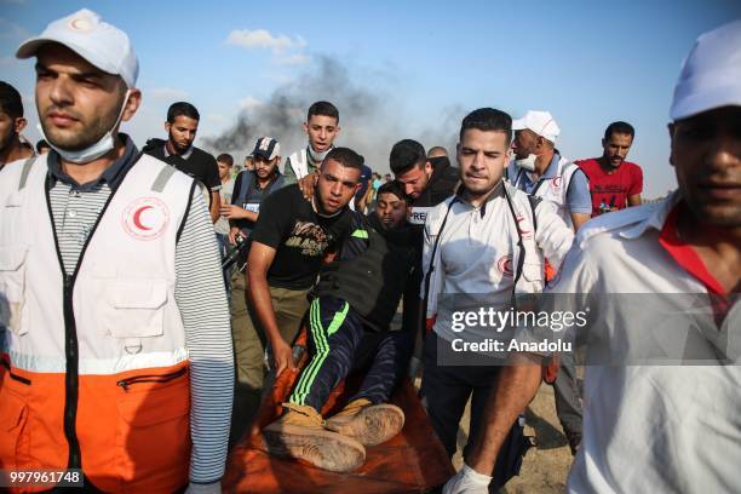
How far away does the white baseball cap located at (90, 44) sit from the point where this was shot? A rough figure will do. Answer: It's 4ft away.
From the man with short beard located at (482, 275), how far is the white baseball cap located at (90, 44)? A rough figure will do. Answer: I get 4ft.
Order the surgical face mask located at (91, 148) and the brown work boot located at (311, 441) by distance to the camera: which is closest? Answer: It looks like the surgical face mask is nearer.
